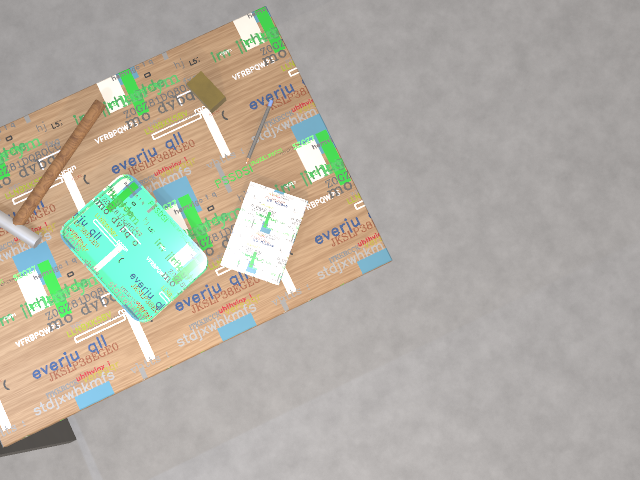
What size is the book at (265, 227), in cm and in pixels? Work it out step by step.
Physical span ≈ 17.4 cm
Edges: (249, 274), (278, 191)
Span in the image = √((278 - 249)² + (274 - 191)²) = 88 px
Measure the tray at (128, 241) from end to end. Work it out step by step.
Physical span ≈ 25.6 cm
Edges: (91, 200), (177, 295)
Span in the image = √((177 - 91)² + (295 - 200)²) = 128 px
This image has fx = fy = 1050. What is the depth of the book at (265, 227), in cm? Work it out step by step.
Distance from the camera = focal length · physical span / span in the image = 1050 · 17.4 / 88 = 207.6 cm
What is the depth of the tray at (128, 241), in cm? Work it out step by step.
Distance from the camera = focal length · physical span / span in the image = 1050 · 25.6 / 128 = 210.0 cm
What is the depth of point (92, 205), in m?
2.075
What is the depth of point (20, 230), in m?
2.043
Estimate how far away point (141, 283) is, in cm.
205.3
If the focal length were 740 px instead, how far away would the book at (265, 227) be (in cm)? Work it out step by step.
Distance from the camera = focal length · physical span / span in the image = 740 · 17.4 / 88 = 146.3 cm
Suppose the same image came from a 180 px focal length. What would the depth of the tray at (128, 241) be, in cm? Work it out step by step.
Distance from the camera = focal length · physical span / span in the image = 180 · 25.6 / 128 = 36.0 cm
